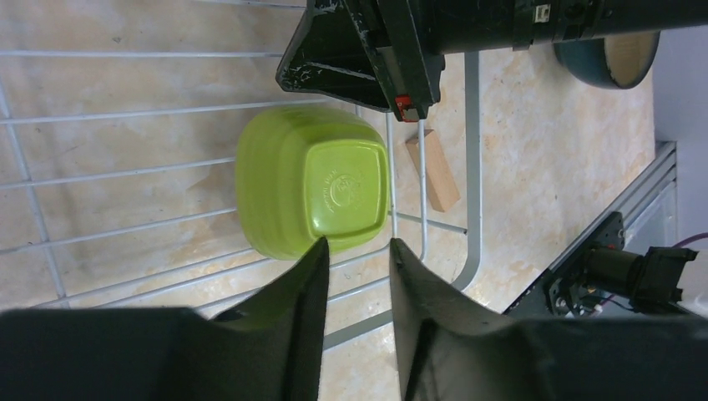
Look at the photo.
* **gap fingertips the wooden block:** 20.4cm
* **the small lime-green bowl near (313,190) forward offset from the fingertips along the approach axis:** 5.1cm
* **left or right from the fingertips to the small lime-green bowl:** left
